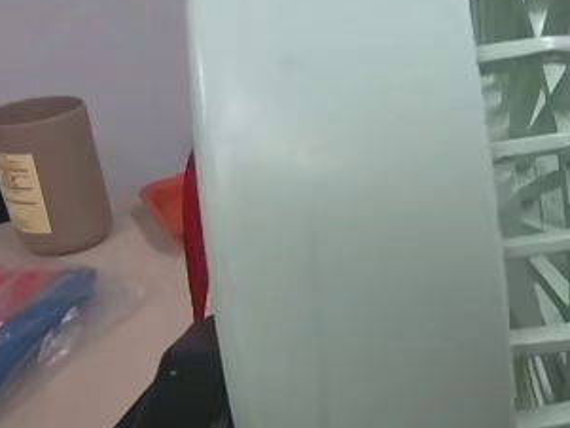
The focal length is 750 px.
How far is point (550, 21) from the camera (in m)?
0.080
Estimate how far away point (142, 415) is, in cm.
6.6
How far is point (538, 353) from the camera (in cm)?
6.9
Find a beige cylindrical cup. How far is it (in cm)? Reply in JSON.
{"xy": [46, 173], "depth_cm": 50.4}
